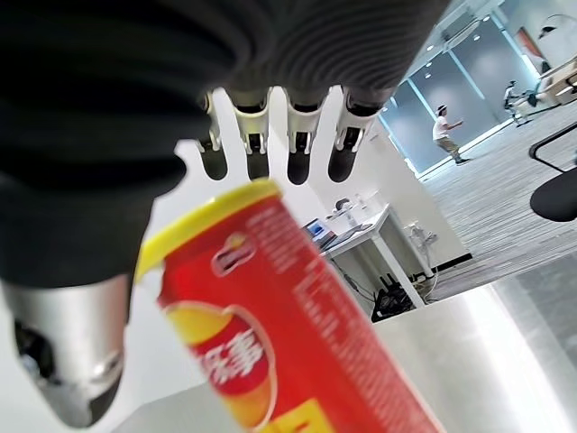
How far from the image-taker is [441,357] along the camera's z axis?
311 mm

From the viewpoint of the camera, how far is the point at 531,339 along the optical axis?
0.891ft

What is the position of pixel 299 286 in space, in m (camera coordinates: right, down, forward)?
(0.008, 0.017, 0.086)

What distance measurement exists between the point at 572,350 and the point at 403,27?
1.062 feet

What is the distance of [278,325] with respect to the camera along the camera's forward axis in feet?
0.275

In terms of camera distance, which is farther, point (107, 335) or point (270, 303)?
point (270, 303)

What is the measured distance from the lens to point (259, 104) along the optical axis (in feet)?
0.407

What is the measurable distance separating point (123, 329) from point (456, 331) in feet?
1.215

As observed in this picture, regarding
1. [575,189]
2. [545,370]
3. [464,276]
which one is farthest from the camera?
[464,276]

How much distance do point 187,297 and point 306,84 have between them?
70 millimetres

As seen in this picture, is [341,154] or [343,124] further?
[341,154]

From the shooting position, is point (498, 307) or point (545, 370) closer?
point (545, 370)

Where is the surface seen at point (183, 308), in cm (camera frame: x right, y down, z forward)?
(-2.7, 2.3, 8.5)

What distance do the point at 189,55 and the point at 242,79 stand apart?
3.4 centimetres

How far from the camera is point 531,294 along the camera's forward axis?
12.24 inches

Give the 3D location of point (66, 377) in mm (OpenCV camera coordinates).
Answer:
(-42, 29, 57)

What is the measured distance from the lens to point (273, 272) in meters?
0.085

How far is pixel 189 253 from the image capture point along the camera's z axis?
0.083 meters

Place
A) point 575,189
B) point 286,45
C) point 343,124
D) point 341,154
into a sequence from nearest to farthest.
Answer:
point 286,45, point 343,124, point 341,154, point 575,189

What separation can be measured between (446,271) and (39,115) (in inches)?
81.14

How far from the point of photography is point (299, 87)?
8.1 cm

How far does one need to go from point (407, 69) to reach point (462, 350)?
32.7 cm

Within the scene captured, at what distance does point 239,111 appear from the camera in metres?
0.127
